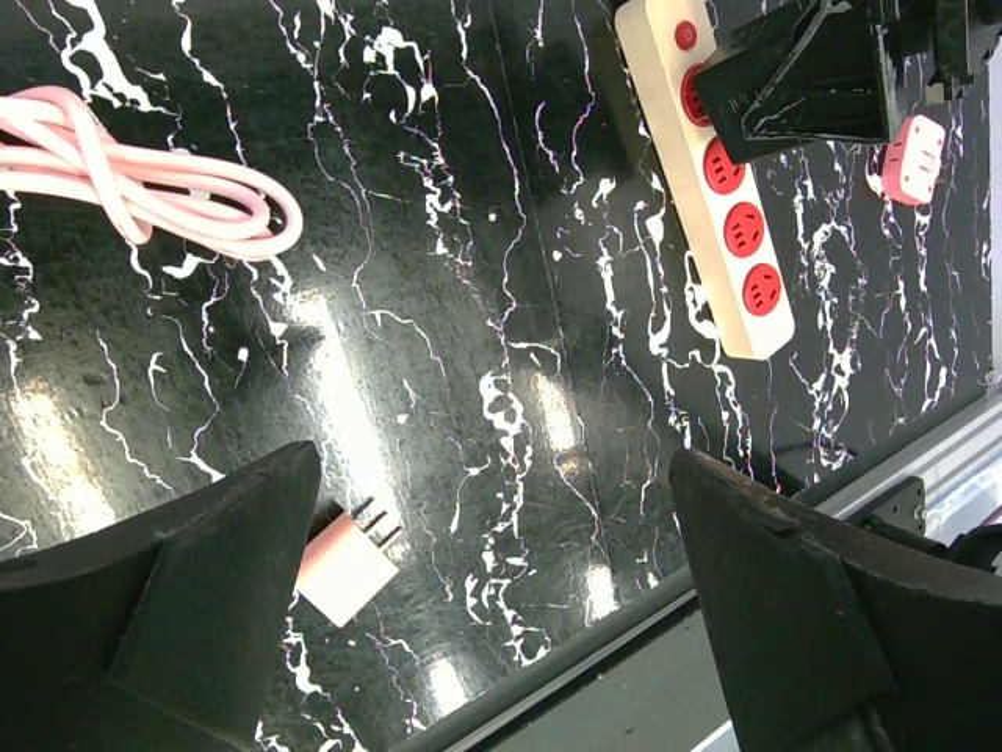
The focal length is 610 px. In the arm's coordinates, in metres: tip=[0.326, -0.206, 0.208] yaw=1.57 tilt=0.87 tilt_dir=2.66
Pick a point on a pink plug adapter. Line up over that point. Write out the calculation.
Pink plug adapter: pixel (346, 567)
Spot straight below the gripper: (320, 376)
Gap right in the image ≈ 0.006 m
Gap up in the image ≈ -0.097 m
Image right, in the arm's axes = (cos(yaw), sin(yaw)) = (cos(1.57), sin(1.57)) = (0.001, 1.000)
Image up, in the arm's axes = (-sin(yaw), cos(yaw)) = (-1.000, 0.001)
Move = gap right × image right + gap up × image up = 0.006 × (0.001, 1.000) + (-0.097) × (-1.000, 0.001) = (0.097, 0.006) m
Target = tip + move = (0.326, -0.206) + (0.097, 0.006) = (0.423, -0.200) m
Distance to move = √(0.097² + 0.006²) = 0.097 m
Lined up before moving (within 0.02 m)? 0.097 ≥ 0.02, so no
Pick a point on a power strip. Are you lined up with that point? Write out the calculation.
Power strip: pixel (666, 35)
Spot straight below the gripper: (320, 376)
Gap right in the image ≈ 0.194 m
Gap up in the image ≈ 0.195 m
Image right, in the arm's axes = (cos(yaw), sin(yaw)) = (cos(1.57), sin(1.57)) = (0.001, 1.000)
Image up, in the arm's axes = (-sin(yaw), cos(yaw)) = (-1.000, 0.001)
Move = gap right × image right + gap up × image up = 0.194 × (0.001, 1.000) + 0.195 × (-1.000, 0.001) = (-0.195, 0.194) m
Target = tip + move = (0.326, -0.206) + (-0.195, 0.194) = (0.131, -0.012) m
Distance to move = √((-0.195)² + 0.194²) = 0.275 m
Lined up (within 0.02 m)? 0.275 ≥ 0.02, so no
